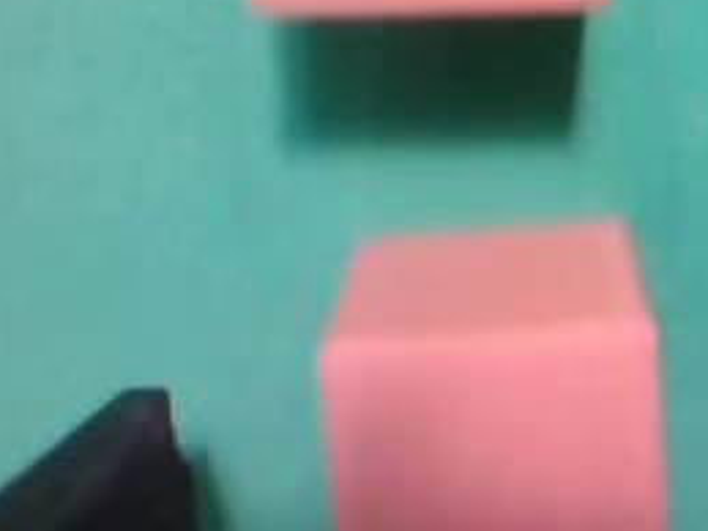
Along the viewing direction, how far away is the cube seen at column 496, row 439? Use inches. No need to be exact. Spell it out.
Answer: Five inches.
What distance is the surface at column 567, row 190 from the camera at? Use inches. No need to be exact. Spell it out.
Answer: Six inches.
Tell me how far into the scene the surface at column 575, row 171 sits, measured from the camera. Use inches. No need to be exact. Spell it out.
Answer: Six inches.
